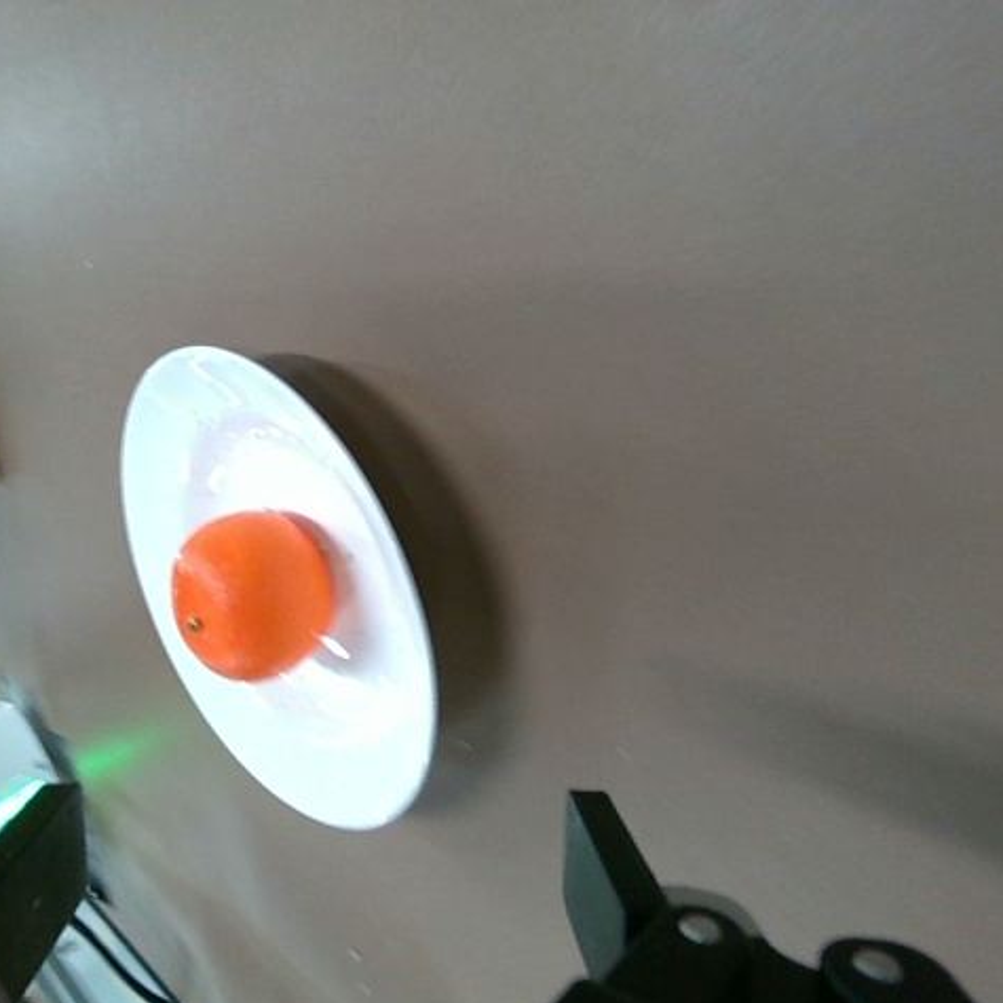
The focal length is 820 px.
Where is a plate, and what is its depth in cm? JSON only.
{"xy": [334, 733], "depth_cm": 38.1}
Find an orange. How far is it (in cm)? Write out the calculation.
Position in the image: (250, 571)
Endpoints: (233, 514), (273, 674)
Apparent span = sqrt((273 - 233)**2 + (674 - 514)**2) = 165 px
Actual span ~ 6.9 cm
Depth = focal length * actual span / apparent span = 820 * 6.9 / 165 = 34.3 cm
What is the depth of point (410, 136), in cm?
26.3
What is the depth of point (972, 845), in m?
0.203
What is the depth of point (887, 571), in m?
0.198
